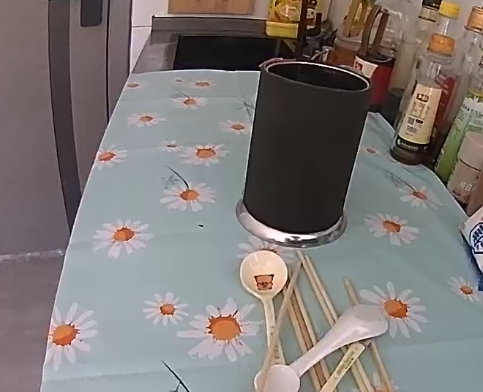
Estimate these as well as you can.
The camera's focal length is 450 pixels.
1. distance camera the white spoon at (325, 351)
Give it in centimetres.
31.6 cm or so.
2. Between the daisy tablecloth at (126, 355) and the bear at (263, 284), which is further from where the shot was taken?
The bear.
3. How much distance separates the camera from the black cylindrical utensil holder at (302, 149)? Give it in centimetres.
Looks like 40.4 cm.
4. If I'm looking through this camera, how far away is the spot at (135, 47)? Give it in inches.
54.0 in.
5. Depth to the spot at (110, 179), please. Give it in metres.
Roughly 0.548 m from the viewpoint.
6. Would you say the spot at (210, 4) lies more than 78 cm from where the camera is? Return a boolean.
True
